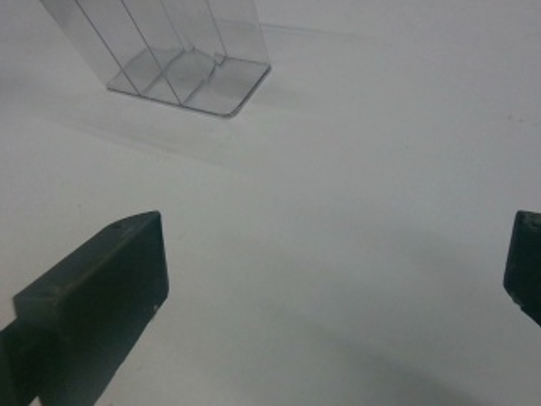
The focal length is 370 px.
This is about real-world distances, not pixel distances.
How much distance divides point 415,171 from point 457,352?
91 millimetres

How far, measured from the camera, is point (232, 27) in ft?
0.802

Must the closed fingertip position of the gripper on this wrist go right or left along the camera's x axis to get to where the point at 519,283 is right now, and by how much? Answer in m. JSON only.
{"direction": "right", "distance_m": 0.043}

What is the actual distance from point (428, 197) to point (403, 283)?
0.159 feet

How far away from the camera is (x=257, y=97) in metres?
0.252

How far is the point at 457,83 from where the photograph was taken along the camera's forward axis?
216 millimetres

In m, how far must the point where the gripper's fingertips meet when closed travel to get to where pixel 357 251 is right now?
0.066

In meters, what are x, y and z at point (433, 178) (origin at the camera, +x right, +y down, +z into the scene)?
(0.084, -0.013, 0.183)

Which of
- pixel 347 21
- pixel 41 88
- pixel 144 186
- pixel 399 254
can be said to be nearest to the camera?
pixel 399 254

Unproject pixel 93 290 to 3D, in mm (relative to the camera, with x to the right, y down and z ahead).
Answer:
(-31, 15, 68)

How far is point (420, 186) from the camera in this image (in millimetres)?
182

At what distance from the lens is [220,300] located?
17.4 cm

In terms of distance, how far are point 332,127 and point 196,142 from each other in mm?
87

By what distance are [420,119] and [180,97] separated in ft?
0.548

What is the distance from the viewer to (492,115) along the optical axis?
196 millimetres

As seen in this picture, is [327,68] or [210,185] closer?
[210,185]

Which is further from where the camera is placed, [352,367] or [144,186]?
[144,186]

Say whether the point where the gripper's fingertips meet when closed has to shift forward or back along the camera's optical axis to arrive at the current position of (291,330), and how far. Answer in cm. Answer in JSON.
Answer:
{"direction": "forward", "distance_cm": 4.7}

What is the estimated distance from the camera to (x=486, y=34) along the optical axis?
9.24 inches

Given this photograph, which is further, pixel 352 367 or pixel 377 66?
pixel 377 66

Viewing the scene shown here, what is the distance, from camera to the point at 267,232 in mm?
189

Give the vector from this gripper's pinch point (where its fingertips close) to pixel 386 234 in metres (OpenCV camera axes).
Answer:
(0.038, 0.009, 0.061)

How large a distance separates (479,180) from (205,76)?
7.77 inches

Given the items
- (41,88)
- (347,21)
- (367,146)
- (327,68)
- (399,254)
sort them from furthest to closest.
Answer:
1. (41,88)
2. (347,21)
3. (327,68)
4. (367,146)
5. (399,254)

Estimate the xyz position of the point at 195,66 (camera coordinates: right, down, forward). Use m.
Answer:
(-0.052, -0.094, 0.259)

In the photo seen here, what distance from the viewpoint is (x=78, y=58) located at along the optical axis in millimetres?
342

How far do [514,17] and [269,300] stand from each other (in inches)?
9.82
